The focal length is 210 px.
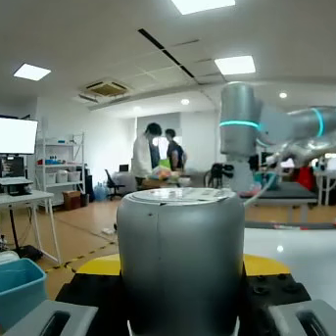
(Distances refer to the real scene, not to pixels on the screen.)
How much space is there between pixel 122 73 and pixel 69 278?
3.284 m

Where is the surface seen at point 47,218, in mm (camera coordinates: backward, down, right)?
(-3278, 924, -2230)

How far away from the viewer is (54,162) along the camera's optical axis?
3998 millimetres

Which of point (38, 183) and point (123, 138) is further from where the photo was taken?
point (123, 138)

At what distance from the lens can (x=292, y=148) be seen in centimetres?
147.2

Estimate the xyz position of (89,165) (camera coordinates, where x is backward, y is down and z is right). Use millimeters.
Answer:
(-5190, -49, -2062)

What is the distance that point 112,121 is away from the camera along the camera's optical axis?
571.5 centimetres

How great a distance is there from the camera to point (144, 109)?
17.723 ft

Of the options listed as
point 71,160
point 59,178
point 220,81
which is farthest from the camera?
point 71,160

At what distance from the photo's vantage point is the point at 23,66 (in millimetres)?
2472

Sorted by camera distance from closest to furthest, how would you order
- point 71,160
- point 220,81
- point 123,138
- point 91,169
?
point 220,81 → point 71,160 → point 91,169 → point 123,138

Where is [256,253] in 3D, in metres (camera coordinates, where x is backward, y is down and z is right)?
(-0.514, 0.243, 0.245)

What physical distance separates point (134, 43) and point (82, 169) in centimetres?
330.4

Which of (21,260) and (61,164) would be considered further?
(61,164)

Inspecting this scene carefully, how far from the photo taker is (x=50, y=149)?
13.995ft

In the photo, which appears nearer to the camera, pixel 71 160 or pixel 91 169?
pixel 71 160

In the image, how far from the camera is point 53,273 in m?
1.577

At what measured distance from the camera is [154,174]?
2.470m

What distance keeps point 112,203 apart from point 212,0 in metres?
4.575

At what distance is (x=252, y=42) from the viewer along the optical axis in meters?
2.289

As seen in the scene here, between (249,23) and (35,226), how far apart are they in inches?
132.48

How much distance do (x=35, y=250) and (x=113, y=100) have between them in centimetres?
401.9

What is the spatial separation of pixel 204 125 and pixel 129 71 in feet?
7.928
